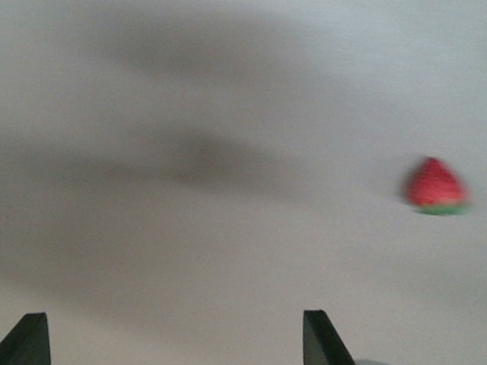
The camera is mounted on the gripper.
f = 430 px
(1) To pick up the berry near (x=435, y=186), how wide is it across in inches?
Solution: I'd put it at 1.6 in.
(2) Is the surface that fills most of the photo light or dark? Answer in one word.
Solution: Light
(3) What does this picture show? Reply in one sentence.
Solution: A blurry red strawberry-shaped object with a green end sits on a plain pale surface, with dark gripper fingers at the bottom edge.
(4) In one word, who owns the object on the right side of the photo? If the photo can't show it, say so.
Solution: Unknown
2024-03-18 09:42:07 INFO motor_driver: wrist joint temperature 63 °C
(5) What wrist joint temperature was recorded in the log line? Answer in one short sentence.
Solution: The wrist joint temperature was 63 °C.
